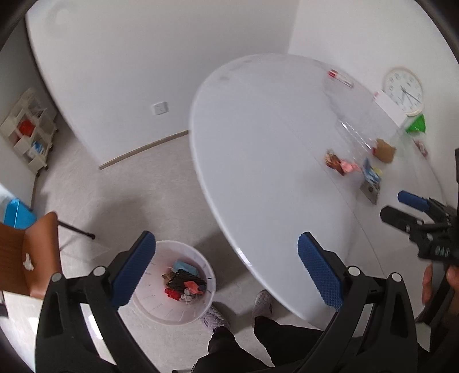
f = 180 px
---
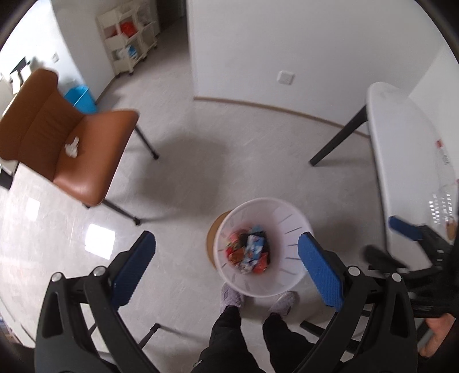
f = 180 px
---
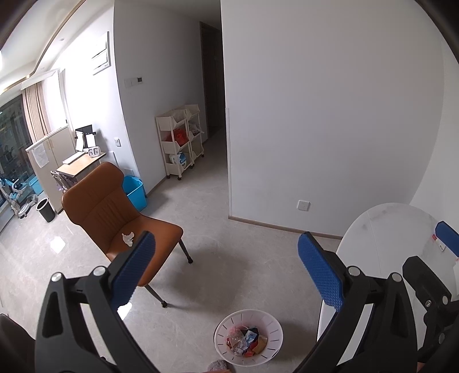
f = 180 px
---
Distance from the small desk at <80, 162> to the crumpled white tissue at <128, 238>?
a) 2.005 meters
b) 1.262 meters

b

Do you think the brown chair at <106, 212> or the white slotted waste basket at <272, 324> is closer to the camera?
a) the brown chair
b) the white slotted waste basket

b

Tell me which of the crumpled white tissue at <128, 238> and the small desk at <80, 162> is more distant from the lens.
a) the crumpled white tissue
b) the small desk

b

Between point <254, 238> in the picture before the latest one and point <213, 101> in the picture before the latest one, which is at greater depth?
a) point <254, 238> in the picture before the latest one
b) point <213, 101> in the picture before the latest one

b

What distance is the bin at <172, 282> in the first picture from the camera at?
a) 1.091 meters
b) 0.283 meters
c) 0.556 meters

c

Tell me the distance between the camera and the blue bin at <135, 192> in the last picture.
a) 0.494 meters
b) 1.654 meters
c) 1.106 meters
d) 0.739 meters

b

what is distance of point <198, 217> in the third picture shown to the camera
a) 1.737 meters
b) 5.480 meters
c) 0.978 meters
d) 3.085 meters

a

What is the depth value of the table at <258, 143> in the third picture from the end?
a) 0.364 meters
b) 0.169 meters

a

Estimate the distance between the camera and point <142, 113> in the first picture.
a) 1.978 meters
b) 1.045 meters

b

